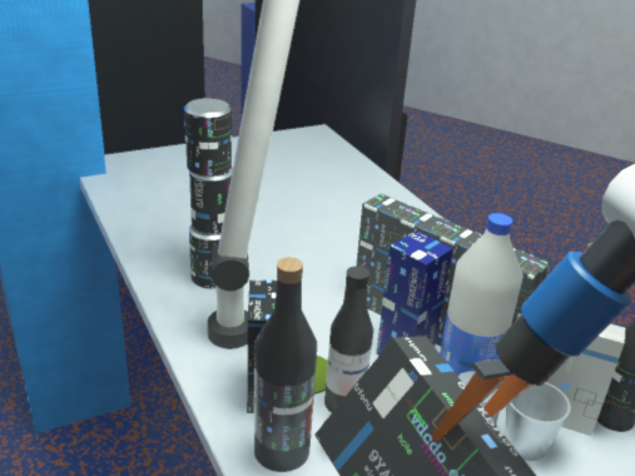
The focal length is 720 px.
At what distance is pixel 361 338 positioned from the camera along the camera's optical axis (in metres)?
0.961

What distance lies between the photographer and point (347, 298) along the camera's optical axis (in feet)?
3.106

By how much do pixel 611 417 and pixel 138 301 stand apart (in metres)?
0.783

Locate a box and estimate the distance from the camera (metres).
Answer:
[413,288], 1.044 metres

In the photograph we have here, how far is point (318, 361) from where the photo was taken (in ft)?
3.692

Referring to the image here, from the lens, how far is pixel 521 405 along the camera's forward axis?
1008 mm

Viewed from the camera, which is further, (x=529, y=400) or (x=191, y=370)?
(x=191, y=370)

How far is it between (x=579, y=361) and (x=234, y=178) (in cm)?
53.8

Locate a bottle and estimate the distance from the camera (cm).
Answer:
[284, 376], 85.3 cm

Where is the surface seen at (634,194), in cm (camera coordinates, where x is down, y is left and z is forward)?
(-3.5, -25.6, 57.9)

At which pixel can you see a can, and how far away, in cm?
(208,202), 119.3 cm

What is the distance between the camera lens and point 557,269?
0.624 metres

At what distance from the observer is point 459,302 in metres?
0.958

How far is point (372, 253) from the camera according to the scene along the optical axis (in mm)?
1200

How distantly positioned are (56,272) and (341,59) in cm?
92.1

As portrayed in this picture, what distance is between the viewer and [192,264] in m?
1.270

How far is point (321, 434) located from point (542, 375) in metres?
0.273

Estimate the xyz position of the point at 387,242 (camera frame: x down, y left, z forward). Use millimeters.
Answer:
(7, -114, 1169)
